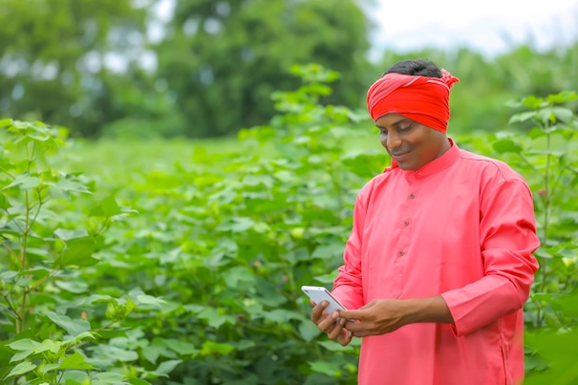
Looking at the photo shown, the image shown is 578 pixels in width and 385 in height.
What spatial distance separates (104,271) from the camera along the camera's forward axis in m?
3.74

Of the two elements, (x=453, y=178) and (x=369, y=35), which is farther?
(x=369, y=35)

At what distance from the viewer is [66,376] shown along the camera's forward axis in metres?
2.53

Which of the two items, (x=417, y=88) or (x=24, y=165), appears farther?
(x=24, y=165)

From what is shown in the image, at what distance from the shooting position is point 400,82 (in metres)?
2.18

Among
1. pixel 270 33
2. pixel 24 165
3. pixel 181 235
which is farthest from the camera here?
pixel 270 33

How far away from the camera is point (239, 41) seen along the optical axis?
4232 cm

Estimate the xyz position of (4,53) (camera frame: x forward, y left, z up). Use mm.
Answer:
(43986, 15216, 7404)

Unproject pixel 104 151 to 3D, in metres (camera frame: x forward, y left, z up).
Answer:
(11.99, 2.69, 0.60)

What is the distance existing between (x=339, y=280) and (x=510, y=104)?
1.32 meters

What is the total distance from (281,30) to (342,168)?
39.7m

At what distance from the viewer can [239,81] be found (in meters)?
41.7

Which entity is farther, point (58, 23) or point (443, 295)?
point (58, 23)

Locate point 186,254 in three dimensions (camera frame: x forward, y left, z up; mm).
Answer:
(3541, 440, -267)

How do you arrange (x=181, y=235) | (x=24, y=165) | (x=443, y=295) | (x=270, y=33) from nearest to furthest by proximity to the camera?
(x=443, y=295)
(x=24, y=165)
(x=181, y=235)
(x=270, y=33)

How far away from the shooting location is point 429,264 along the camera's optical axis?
2.14 m

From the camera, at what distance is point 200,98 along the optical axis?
1731 inches

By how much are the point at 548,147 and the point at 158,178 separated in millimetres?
2211

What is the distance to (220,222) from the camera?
390 cm

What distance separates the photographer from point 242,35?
42605 mm

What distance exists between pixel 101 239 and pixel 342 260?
100 centimetres

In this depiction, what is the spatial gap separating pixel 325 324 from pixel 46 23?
4630 cm

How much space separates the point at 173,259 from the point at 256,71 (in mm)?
39252
